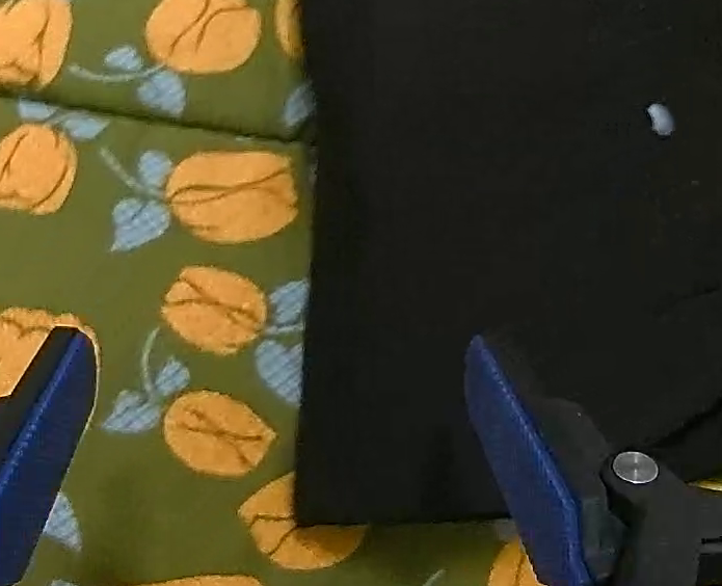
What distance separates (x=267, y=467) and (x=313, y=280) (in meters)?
0.060

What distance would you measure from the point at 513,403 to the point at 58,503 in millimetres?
136

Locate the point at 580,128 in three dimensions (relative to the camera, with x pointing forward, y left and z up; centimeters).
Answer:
(22.4, -8.3, 5.8)

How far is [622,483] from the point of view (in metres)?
0.080

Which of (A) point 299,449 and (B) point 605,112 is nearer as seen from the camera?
(A) point 299,449

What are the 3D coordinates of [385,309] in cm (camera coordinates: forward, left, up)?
(19.9, -0.8, -0.5)

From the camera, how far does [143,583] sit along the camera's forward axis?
0.171 metres

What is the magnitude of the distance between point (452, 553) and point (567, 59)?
7.19 inches

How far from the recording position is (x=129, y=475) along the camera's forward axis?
17.4cm

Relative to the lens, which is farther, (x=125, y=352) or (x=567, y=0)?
(x=567, y=0)

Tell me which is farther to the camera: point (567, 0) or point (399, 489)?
point (567, 0)

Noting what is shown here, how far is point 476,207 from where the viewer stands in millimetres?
211

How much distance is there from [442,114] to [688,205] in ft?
0.352

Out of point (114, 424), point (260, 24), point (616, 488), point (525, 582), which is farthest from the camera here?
point (260, 24)

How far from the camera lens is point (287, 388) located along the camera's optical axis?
0.194 meters

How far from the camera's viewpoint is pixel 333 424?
0.188 metres

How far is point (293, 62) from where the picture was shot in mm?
236

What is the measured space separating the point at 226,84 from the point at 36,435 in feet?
0.563

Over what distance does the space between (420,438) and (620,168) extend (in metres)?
0.124

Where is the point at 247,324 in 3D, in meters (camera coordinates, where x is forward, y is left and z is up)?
(0.196, 0.034, -0.010)

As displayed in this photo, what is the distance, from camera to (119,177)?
200 mm

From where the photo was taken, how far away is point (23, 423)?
85mm

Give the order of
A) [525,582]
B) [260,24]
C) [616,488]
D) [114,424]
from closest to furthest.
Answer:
[616,488] < [114,424] < [525,582] < [260,24]
